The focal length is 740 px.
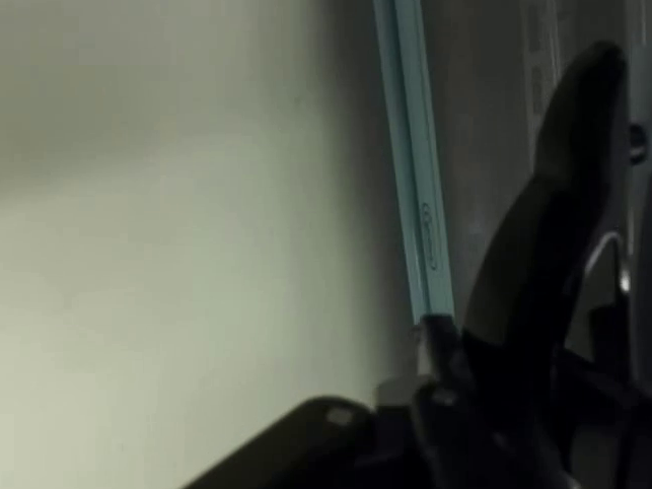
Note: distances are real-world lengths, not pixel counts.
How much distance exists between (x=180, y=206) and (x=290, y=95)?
6.3 centimetres

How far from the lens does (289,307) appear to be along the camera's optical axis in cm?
29.4

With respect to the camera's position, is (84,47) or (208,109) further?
(208,109)

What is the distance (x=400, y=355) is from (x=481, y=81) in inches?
5.56

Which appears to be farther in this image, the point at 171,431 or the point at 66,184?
the point at 171,431

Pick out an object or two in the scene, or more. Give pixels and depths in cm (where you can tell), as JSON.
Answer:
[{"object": "glass door", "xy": [477, 106]}, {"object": "counter", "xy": [95, 206], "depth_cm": 23.3}]

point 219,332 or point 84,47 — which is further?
point 219,332

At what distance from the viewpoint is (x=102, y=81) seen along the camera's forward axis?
231 mm

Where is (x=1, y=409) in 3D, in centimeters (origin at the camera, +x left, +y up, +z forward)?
(9.5, -4.8, 21.8)

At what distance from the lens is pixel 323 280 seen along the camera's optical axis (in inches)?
12.08

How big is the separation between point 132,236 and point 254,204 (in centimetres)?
5.1

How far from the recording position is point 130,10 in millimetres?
236

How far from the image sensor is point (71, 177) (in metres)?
0.227

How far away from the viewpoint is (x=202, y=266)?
263 millimetres

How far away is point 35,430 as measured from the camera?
0.741ft

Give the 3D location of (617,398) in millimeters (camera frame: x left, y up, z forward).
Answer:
(-50, -26, 125)

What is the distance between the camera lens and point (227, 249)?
0.270 meters

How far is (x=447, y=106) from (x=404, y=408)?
0.525ft
